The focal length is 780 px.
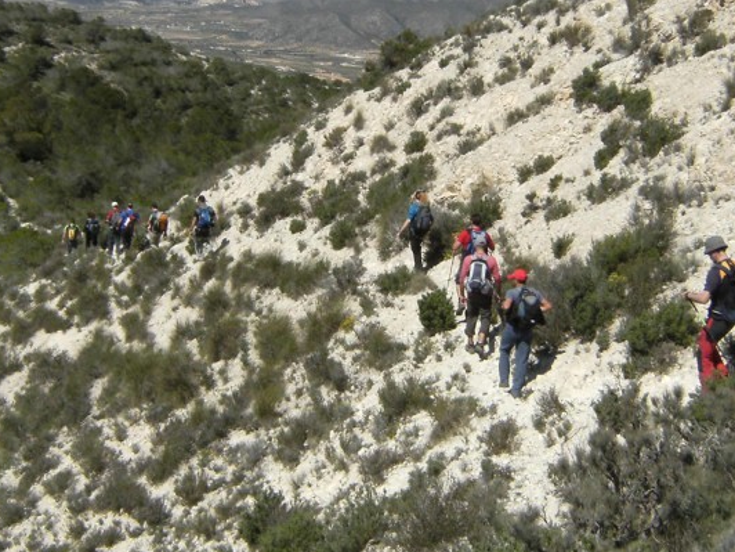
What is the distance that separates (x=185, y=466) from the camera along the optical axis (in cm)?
1230

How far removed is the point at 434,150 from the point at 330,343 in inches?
237

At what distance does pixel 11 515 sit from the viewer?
1311 cm

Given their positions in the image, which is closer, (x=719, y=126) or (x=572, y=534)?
(x=572, y=534)

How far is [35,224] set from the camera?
31.9 m

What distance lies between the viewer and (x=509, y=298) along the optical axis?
959cm

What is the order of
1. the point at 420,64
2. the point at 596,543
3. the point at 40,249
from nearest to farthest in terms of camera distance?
the point at 596,543
the point at 420,64
the point at 40,249

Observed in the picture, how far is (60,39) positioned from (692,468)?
4848cm

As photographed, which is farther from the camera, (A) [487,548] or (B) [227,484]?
(B) [227,484]

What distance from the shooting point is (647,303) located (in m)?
10.4

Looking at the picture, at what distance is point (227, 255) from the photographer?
17968mm

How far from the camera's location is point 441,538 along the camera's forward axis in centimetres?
835

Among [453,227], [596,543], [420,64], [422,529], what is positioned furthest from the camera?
[420,64]

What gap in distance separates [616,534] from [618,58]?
11790 millimetres

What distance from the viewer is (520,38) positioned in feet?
63.7

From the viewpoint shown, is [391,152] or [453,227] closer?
[453,227]

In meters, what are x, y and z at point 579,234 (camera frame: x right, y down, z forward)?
(3.46, -0.69, 12.56)

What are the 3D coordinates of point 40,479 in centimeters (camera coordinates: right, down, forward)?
(-551, 340, 1382)

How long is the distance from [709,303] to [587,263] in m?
3.42

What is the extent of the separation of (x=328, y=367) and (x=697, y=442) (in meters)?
6.17

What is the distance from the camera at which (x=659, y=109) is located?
550 inches

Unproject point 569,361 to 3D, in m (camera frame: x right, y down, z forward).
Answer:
(2.68, 1.12, 10.30)

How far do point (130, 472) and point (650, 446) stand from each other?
8356 millimetres
